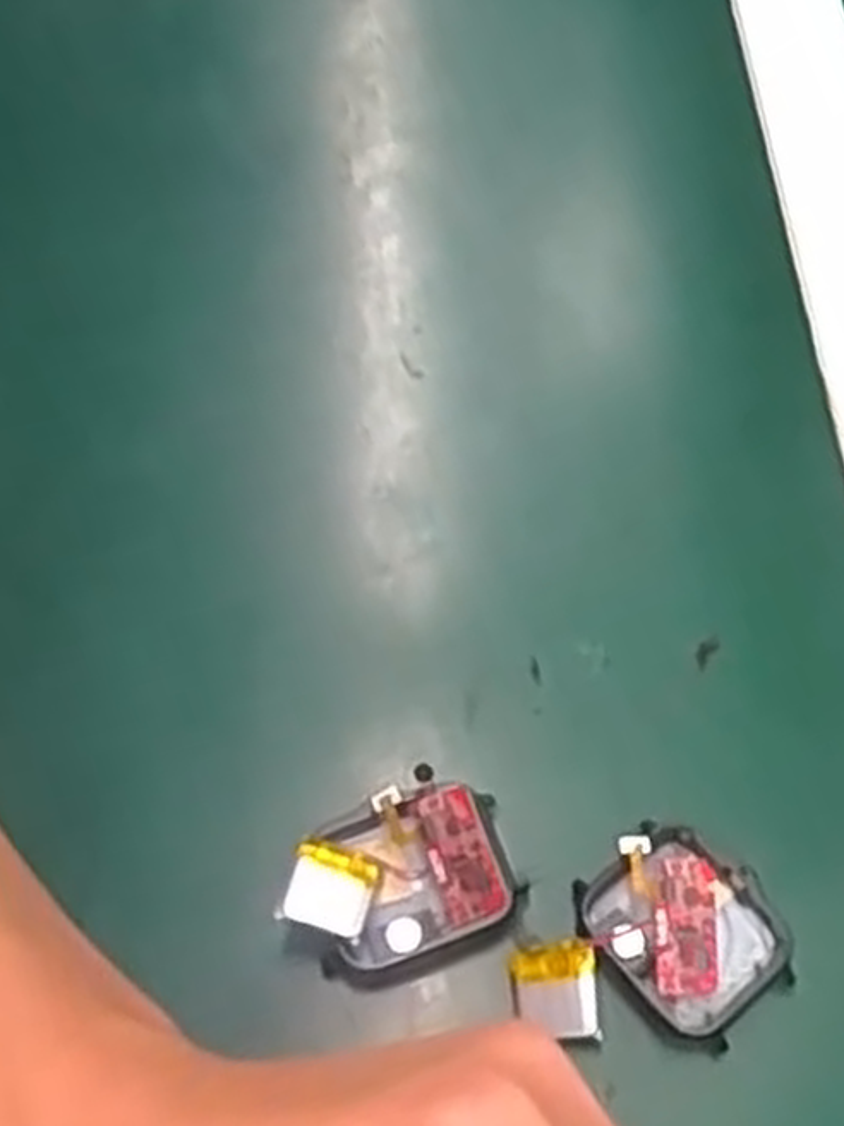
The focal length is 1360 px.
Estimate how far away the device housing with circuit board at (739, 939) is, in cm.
31.2
